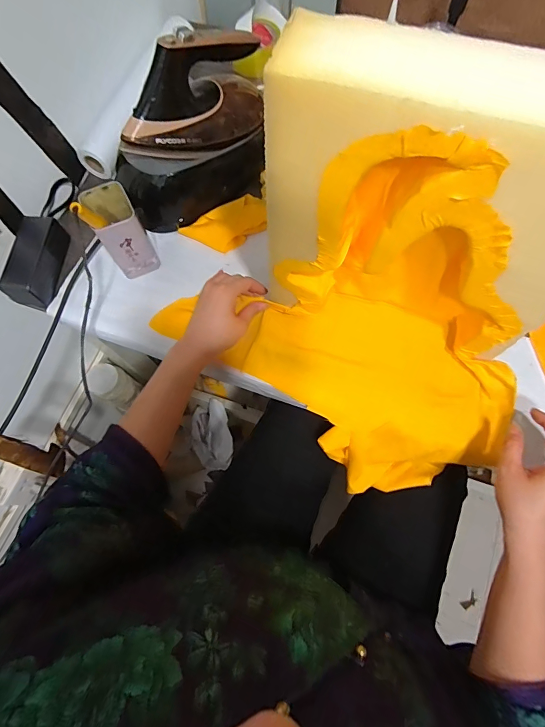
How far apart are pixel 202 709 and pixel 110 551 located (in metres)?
0.164

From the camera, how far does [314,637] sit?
29.6cm

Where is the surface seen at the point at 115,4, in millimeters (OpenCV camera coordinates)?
(-255, -581, 606)

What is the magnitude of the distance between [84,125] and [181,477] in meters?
0.964

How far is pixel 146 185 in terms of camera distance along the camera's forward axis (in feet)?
1.866

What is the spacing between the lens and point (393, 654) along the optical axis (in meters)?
0.313

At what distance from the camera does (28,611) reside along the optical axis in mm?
256

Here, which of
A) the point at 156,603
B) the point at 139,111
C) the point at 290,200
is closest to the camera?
the point at 156,603

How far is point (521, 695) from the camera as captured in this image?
13.64 inches

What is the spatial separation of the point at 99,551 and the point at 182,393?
0.642 ft

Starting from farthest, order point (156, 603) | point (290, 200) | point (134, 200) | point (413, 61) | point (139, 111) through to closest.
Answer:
point (134, 200)
point (139, 111)
point (290, 200)
point (156, 603)
point (413, 61)

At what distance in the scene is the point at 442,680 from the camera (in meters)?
0.348

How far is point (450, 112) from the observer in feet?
0.761

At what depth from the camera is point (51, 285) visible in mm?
598

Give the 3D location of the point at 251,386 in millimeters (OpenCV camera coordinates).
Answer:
(-29, 32, 533)

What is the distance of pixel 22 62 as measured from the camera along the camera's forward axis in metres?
0.520

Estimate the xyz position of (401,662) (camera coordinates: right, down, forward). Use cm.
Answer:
(10.7, 24.7, 31.0)

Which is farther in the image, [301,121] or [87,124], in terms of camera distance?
[87,124]

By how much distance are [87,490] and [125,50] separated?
72.2 centimetres

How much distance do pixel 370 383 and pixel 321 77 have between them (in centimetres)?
35.4

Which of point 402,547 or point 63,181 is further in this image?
point 63,181

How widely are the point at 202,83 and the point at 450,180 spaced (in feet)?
1.521
